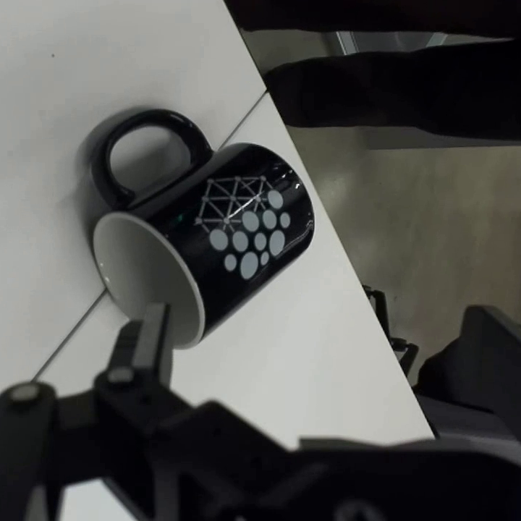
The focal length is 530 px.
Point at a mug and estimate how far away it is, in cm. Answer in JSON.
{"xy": [197, 241], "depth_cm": 24.2}
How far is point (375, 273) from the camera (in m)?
2.176
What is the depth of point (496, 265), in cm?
323.4
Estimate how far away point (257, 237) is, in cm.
26.4
